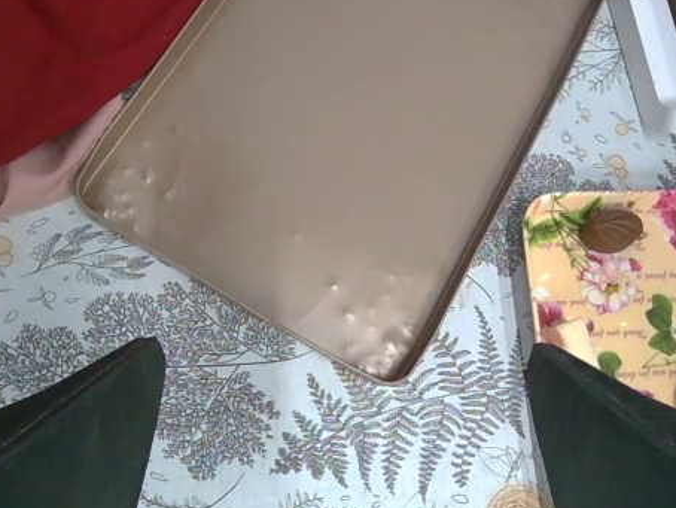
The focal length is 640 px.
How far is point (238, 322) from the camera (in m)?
0.339
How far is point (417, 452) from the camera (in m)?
0.343
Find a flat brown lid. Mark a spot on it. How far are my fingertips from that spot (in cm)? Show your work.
Where the fingertips would meet: at (348, 354), depth: about 14.9 cm
Flat brown lid: at (349, 133), depth: about 37.3 cm
Ahead = object depth - fingertip depth = 37.3 - 14.9 = 22.4 cm
Right of the fingertips: about -0.3 cm
Down from the fingertips: about -10.1 cm
Distance = sqrt(ahead^2 + right^2 + down^2) = sqrt(22.4^2 + (-0.3)^2 + (-10.1)^2) = 24.6 cm
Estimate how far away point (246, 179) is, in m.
0.356
